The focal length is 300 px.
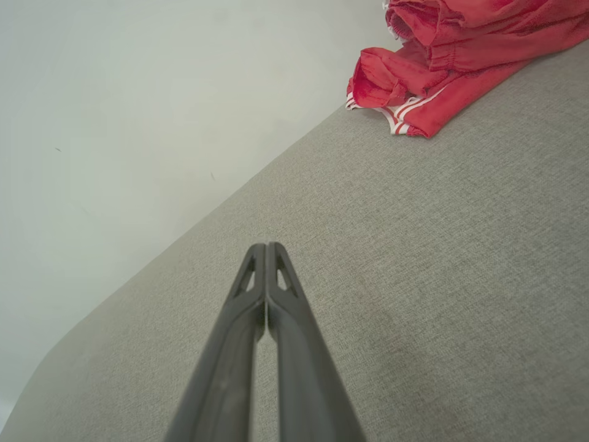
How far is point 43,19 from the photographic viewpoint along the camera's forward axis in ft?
1.476

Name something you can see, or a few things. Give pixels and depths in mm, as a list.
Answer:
- garment [461,56]: 250 mm

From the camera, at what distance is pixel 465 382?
5.59 inches

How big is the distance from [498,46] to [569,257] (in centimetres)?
18.1

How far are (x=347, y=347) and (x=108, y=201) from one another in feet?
2.079

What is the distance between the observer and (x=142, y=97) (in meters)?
0.540

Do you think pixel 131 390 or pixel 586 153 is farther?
pixel 131 390

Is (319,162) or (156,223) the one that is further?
(156,223)

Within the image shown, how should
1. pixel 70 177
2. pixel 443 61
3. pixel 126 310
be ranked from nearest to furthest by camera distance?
1. pixel 443 61
2. pixel 126 310
3. pixel 70 177

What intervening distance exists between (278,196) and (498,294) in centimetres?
23.5

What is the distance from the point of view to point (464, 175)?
212 millimetres

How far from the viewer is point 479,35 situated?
9.30 inches

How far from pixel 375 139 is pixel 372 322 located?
0.622 ft

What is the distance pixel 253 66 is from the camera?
55.2cm

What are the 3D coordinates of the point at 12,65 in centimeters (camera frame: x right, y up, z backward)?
(-48.5, 26.8, -46.9)

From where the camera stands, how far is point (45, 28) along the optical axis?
17.94 inches

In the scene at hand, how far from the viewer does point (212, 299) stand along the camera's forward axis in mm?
289

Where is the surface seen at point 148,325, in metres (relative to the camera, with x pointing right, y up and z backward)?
(-0.167, -0.119, -0.335)
